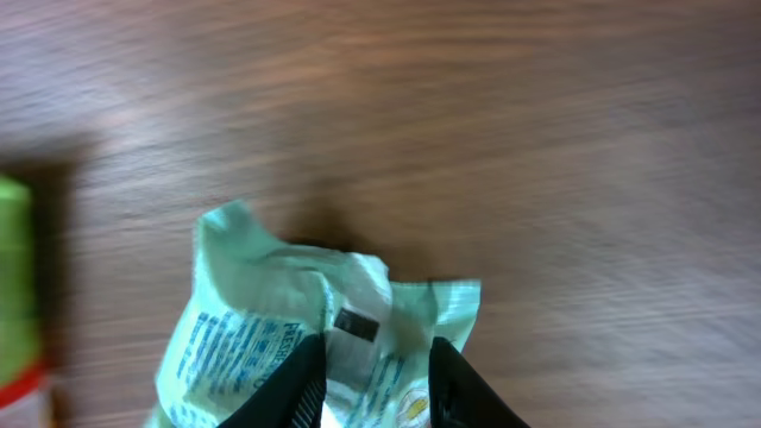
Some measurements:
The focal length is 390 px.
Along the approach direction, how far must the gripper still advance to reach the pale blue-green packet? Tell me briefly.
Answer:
1.3 cm forward.
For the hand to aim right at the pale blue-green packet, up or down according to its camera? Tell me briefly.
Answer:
Up from the camera's view.
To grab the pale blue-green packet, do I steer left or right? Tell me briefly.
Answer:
Looks like left.
